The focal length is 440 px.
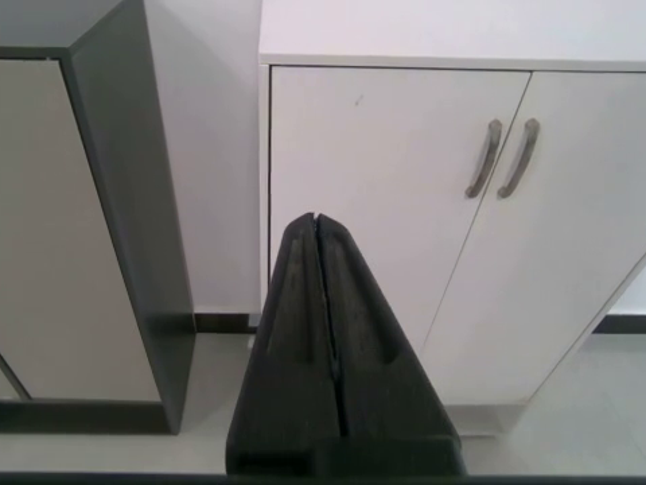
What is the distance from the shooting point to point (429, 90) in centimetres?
38.8

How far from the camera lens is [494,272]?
1.781ft

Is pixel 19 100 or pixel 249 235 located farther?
pixel 249 235

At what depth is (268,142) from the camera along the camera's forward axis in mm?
409

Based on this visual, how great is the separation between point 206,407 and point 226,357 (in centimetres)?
10.8

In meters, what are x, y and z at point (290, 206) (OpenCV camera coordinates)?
(-0.035, -0.037, 0.452)

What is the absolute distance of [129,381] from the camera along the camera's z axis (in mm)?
634

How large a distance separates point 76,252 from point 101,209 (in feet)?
0.234

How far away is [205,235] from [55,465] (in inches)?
18.43

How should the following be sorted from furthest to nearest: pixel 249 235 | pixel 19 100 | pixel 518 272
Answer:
1. pixel 249 235
2. pixel 518 272
3. pixel 19 100

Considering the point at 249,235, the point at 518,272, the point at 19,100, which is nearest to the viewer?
the point at 19,100

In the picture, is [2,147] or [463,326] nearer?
[2,147]

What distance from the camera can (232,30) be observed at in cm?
56.3

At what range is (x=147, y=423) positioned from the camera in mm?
720

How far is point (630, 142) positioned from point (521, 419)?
610 millimetres

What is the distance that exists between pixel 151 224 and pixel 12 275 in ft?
0.578

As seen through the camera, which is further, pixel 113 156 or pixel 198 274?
pixel 198 274

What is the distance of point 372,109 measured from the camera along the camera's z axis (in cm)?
39.3

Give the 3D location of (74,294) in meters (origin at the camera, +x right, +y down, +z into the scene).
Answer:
(-0.303, 0.063, 0.507)

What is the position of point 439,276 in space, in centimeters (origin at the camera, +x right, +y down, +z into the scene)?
(13.6, 4.1, 53.5)

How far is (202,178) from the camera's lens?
2.281ft

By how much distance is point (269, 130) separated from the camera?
0.400m

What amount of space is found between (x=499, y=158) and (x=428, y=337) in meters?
0.277
